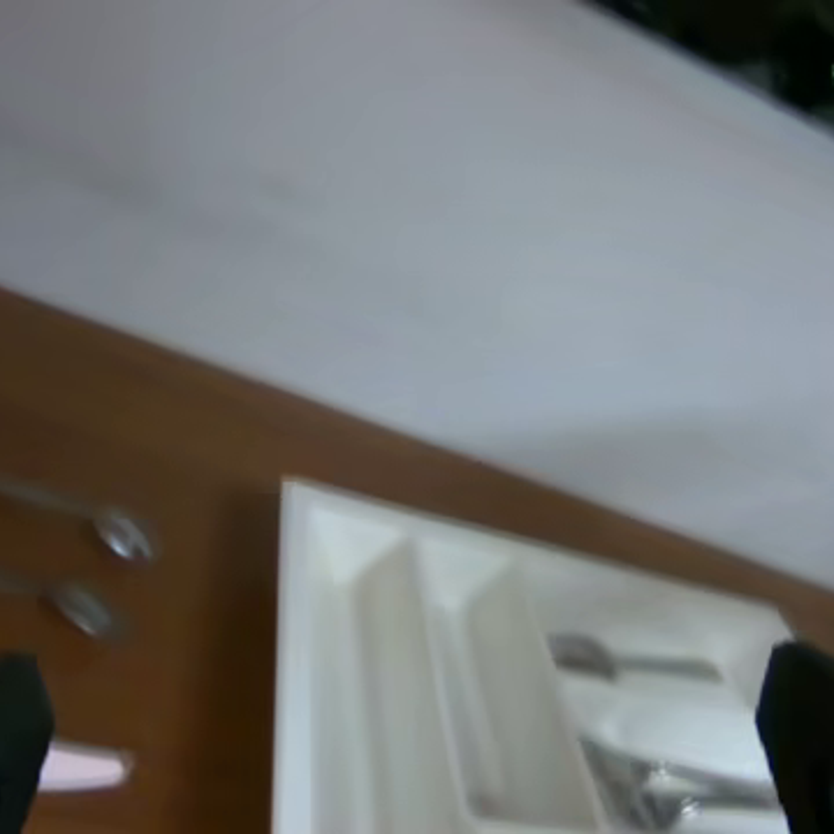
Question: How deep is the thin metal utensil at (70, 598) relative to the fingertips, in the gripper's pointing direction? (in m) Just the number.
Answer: 0.257

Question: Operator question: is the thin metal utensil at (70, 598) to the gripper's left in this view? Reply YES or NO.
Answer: YES

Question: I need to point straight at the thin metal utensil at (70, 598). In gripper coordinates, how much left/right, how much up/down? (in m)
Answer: 0.188 to the left and 0.199 down

